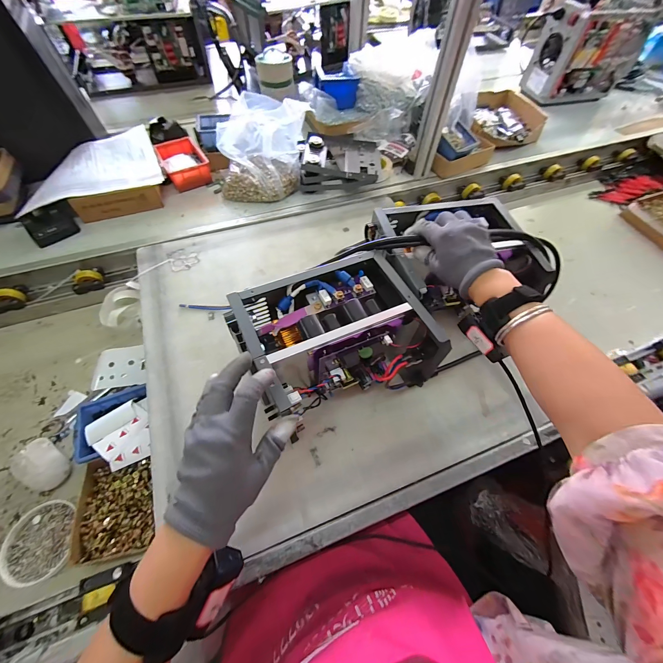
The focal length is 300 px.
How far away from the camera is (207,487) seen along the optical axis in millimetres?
239

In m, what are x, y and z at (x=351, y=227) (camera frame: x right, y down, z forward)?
(0.045, -0.239, 0.679)

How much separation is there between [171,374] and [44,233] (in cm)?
43.9

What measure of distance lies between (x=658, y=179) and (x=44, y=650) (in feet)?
5.446

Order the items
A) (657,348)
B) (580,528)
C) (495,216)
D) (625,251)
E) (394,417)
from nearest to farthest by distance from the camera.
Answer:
(580,528)
(394,417)
(495,216)
(657,348)
(625,251)

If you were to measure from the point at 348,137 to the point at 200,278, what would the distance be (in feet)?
1.786

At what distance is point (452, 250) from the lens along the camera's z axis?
0.373 m

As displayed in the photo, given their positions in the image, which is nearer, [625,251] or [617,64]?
[625,251]

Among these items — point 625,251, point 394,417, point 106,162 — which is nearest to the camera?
point 394,417

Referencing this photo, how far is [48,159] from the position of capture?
0.699m

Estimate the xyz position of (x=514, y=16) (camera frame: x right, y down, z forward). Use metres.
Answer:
(0.776, -1.333, 1.253)

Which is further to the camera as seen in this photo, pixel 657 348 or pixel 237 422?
pixel 657 348

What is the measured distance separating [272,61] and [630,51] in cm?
112.6

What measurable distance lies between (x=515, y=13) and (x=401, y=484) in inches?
74.34

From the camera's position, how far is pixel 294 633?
364 mm

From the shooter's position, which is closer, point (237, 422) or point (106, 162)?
point (237, 422)

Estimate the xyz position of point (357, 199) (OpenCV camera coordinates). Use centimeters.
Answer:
(6.3, -32.2, 72.4)

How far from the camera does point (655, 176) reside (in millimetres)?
928

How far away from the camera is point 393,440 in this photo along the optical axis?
0.441 meters

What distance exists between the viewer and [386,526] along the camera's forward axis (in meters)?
0.475

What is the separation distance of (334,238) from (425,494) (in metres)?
0.511

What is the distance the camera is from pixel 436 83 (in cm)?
60.8

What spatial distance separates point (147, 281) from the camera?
1.890 ft
